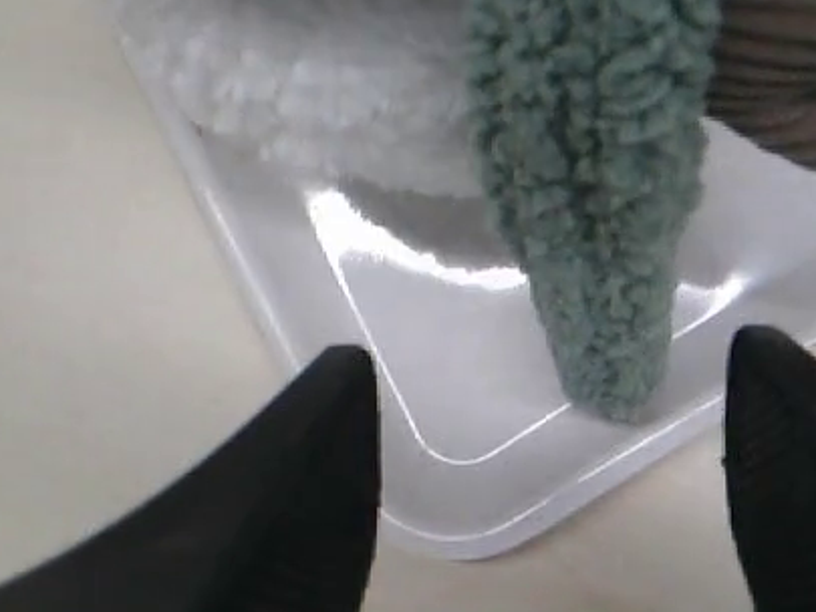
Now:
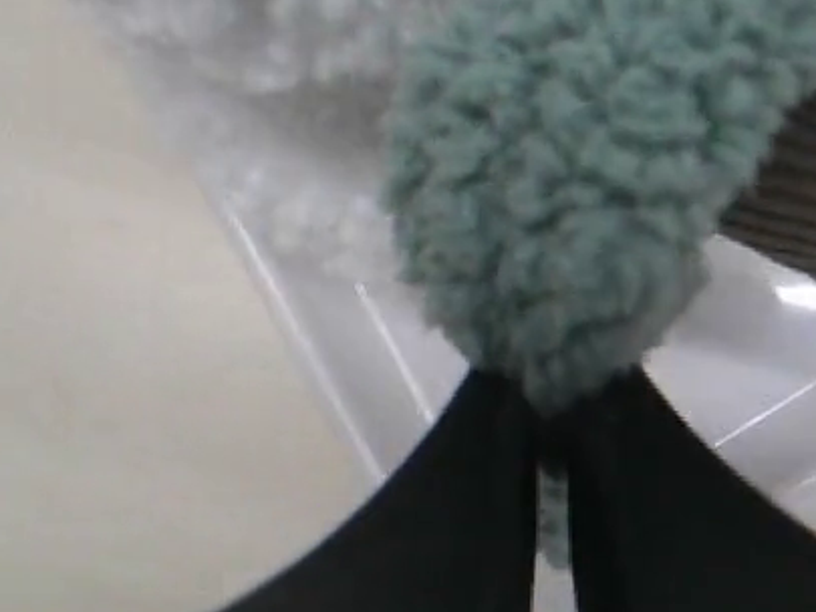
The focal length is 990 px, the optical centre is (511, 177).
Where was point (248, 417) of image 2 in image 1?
[182, 327]
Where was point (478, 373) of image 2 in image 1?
on the gripper
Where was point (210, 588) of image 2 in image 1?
hidden
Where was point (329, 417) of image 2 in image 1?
[264, 327]
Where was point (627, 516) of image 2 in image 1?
on the gripper
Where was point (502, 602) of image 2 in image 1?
on the gripper
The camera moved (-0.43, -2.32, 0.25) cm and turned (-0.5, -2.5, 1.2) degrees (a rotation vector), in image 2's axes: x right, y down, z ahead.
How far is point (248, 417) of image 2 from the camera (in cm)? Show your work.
Same point in image 1: (182, 327)
Lens distortion: small
With the camera's turn undone = (182, 327) rotated by (0.5, 2.5, -1.2) degrees = (233, 323)
Disparity in y = 323 - 417 = -94 px
Pixels from centre = 323 - 177 = 146 px
Depth = (focal length × move down - pixels from centre × move ahead) / disparity = (990 × (-2.32) - 146 × 0.25) / (-94) = (-2296.8 - 36.5) / (-94) = -2333.3 / (-94) = 24.8 cm
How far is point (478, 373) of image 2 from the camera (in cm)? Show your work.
Same point in image 1: it moves with the camera, so can't triangulate
Depth by eye ≈ 10.5 cm
